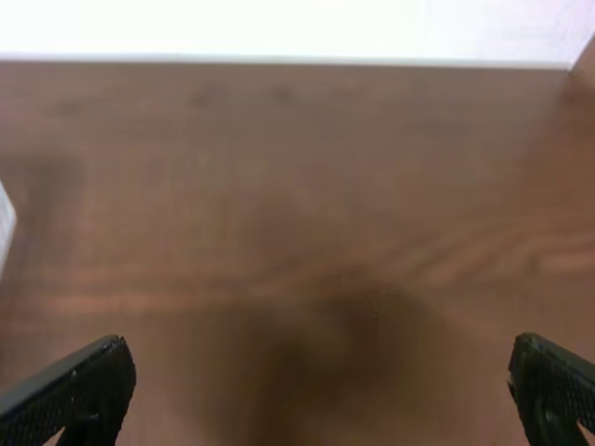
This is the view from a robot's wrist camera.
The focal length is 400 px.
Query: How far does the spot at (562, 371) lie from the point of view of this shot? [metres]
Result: 0.074
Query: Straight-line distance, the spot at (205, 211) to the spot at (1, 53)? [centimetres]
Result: 33.9
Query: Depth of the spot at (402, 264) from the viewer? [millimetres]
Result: 321
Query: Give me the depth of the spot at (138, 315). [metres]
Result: 0.275
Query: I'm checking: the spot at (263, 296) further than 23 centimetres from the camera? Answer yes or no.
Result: Yes
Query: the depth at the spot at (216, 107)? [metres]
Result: 0.444
